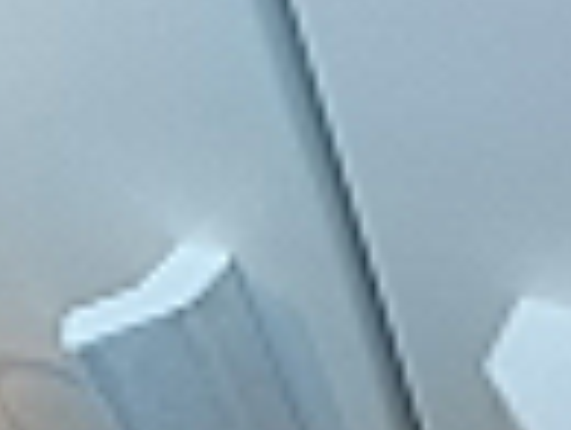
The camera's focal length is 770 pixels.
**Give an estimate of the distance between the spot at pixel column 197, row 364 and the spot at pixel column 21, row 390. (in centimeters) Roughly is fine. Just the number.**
15

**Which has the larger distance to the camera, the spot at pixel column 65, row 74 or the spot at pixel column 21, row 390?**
spot at pixel column 21, row 390

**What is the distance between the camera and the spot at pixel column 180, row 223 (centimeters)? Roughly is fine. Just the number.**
16

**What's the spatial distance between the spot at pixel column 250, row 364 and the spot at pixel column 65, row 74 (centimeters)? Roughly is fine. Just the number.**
7

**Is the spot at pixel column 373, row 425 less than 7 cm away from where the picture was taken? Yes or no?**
no

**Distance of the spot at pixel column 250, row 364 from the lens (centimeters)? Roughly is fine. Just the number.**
16

